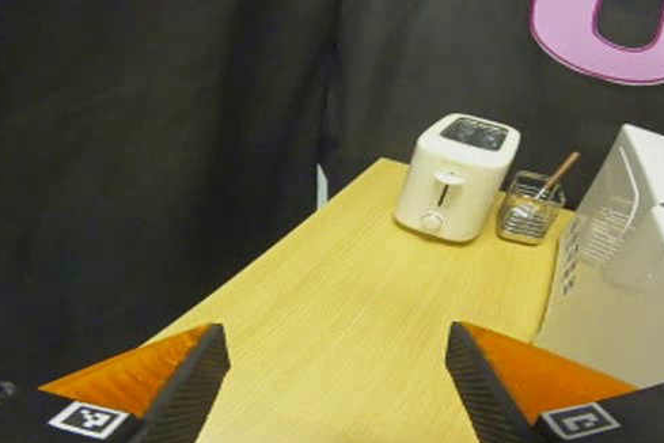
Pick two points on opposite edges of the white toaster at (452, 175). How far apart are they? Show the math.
Actual size ≈ 12.4 cm
Endpoints: (411, 161), (498, 192)
Size in the image = sqrt((498 - 411)^2 + (192 - 161)^2) = 92 px
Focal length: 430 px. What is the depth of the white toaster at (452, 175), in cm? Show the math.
Depth = focal length * actual size / size in the image = 430 * 12.4 / 92 = 58.0 cm
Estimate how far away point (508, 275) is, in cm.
54.8
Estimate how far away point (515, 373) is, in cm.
10.0
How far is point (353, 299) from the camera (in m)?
0.478
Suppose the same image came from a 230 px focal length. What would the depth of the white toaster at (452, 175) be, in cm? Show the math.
Depth = focal length * actual size / size in the image = 230 * 12.4 / 92 = 31.0 cm
